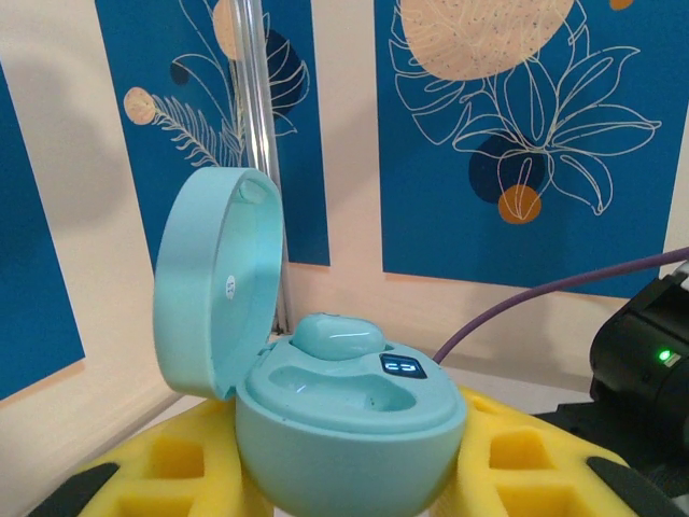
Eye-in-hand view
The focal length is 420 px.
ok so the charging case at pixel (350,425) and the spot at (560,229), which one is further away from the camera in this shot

The spot at (560,229), I'd say.

